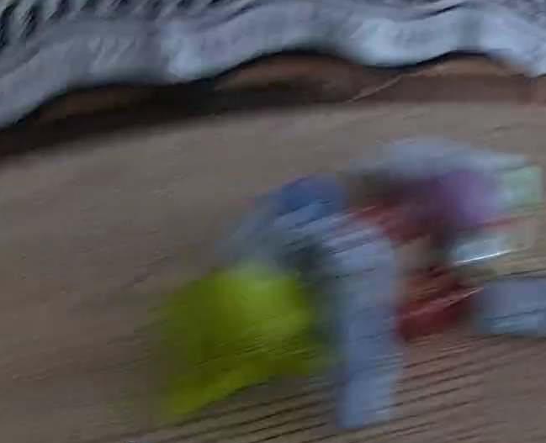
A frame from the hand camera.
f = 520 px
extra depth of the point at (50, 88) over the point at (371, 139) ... 19 inches
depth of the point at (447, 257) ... 11 inches
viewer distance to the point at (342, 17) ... 38 inches
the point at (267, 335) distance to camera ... 8 inches
